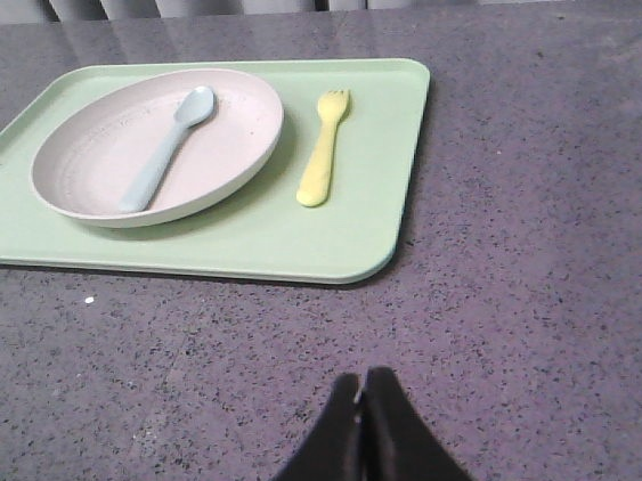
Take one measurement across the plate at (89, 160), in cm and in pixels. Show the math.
Real size ≈ 19.1 cm
Edges: (34, 191), (282, 109)
Size in pixels = sqrt((282 - 34)^2 + (191 - 109)^2) = 261 px
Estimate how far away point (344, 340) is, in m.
0.32
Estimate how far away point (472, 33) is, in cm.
55.3
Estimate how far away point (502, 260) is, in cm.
34.3
